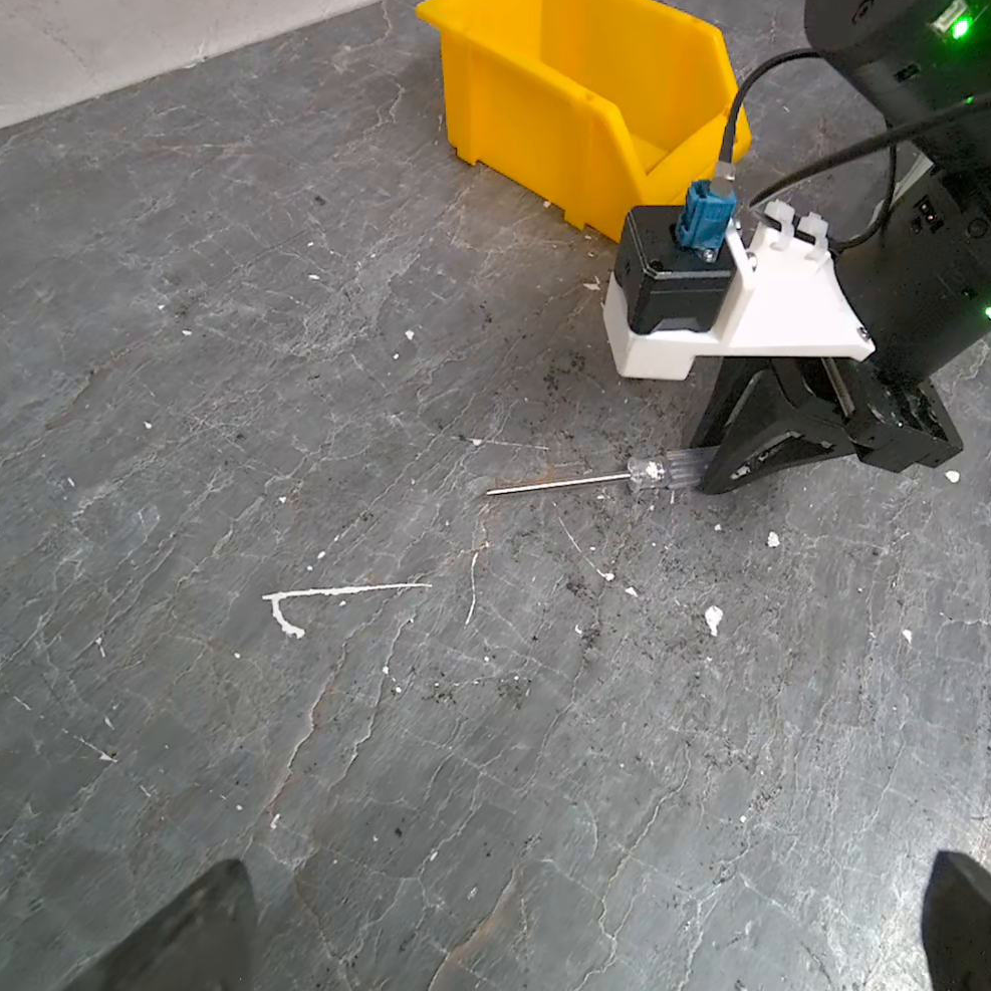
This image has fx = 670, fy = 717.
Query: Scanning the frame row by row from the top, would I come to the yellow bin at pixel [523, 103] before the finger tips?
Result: Yes.
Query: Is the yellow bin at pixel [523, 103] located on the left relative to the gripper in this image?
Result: Yes.
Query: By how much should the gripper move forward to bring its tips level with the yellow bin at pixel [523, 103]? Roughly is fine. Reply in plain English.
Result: Measured along the approach axis, the fingertips are short of the yellow bin at pixel [523, 103] by 0.40 m.
